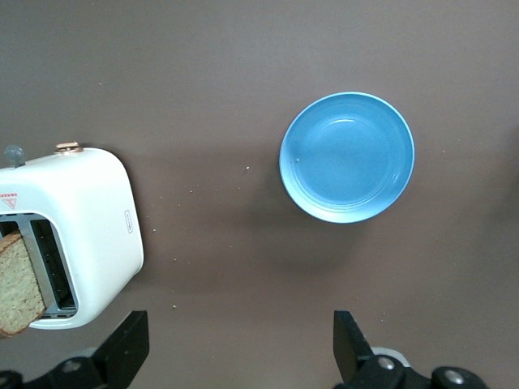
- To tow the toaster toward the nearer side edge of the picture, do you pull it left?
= yes
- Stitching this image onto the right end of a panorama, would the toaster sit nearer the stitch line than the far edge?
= yes
